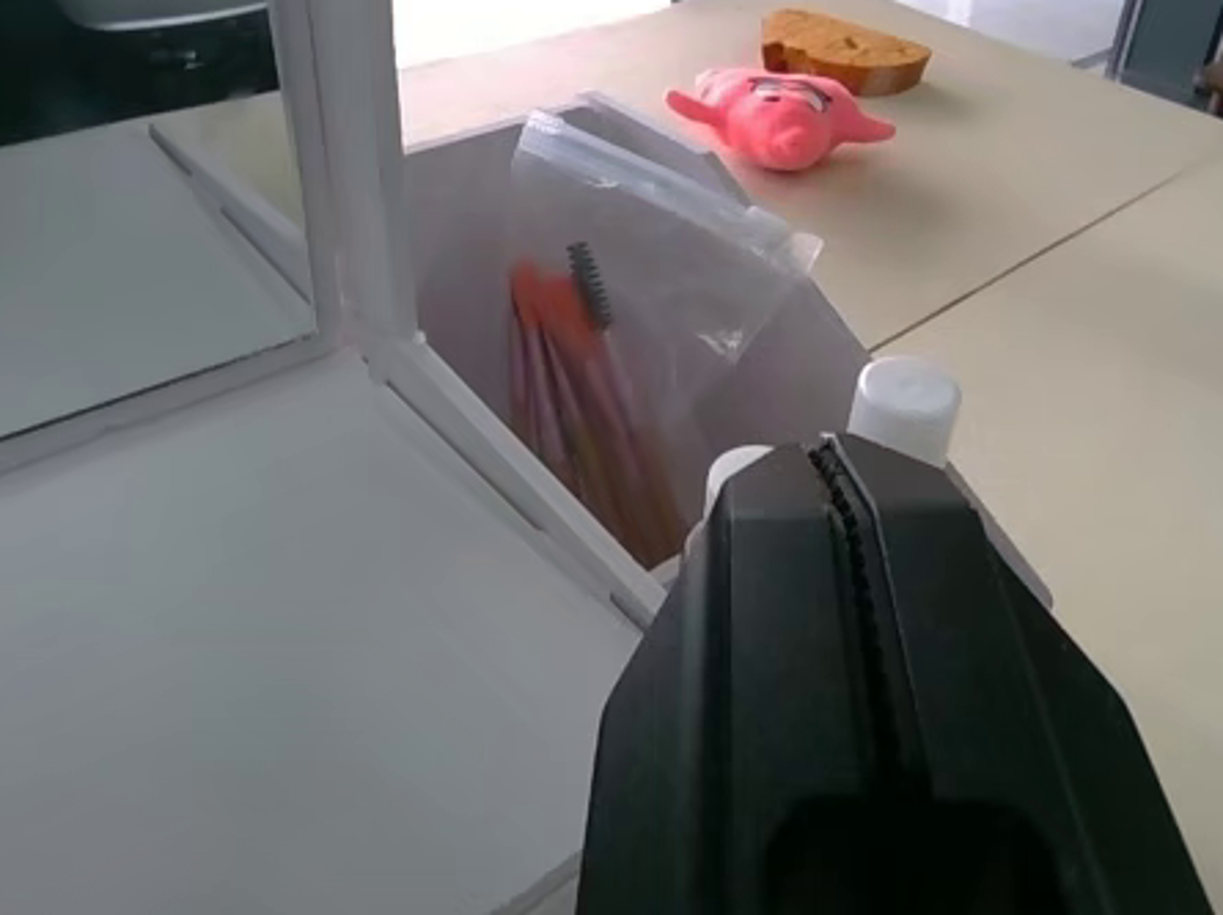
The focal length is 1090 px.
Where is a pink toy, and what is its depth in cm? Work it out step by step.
Pixel: (784, 119)
Edge pixels: (670, 108), (891, 134)
Span in pixels = √((891 - 670)² + (134 - 108)²) = 223 px
True span ≈ 12.3 cm
Depth = focal length × true span / span in pixels = 1090 × 12.3 / 223 = 60.1 cm
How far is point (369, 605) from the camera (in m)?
0.178
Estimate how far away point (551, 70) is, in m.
0.681
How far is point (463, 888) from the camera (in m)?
0.143
